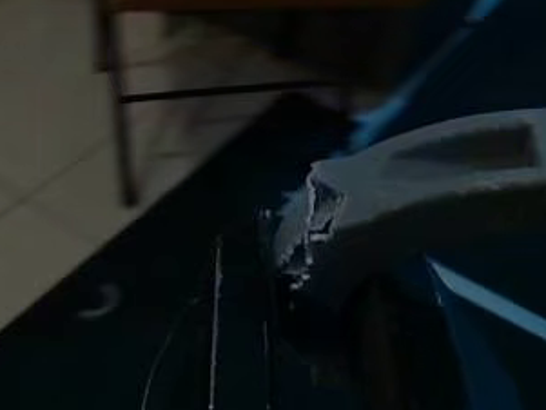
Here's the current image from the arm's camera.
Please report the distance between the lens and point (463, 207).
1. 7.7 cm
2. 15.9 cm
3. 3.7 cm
1
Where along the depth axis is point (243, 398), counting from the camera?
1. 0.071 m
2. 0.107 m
1
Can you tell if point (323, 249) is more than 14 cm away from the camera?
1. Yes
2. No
2
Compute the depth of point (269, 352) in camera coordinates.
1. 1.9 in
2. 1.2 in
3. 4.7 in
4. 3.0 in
4
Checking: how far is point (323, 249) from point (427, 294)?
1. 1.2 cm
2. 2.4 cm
1
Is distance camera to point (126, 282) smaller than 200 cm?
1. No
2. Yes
2
